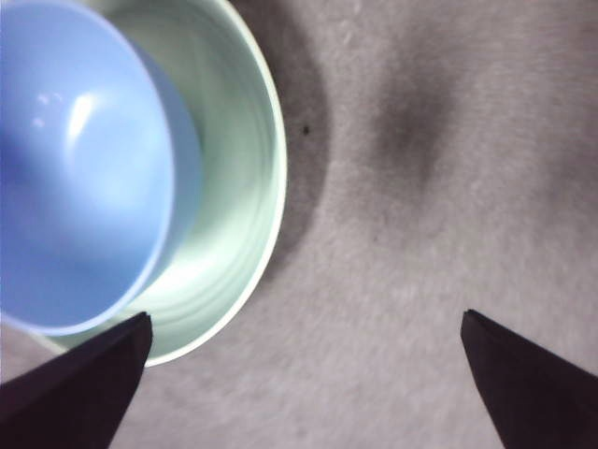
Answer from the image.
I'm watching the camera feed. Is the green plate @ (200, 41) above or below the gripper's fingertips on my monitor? above
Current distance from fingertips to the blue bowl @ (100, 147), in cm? 16.9 cm
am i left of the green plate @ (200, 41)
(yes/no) no
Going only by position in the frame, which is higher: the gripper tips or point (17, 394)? the gripper tips
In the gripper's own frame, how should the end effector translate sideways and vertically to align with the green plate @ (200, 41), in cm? 5.3 cm to the left, 8.0 cm up
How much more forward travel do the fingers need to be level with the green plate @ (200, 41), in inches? 4.8 in
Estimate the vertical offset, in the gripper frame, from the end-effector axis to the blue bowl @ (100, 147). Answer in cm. 2.8 cm up
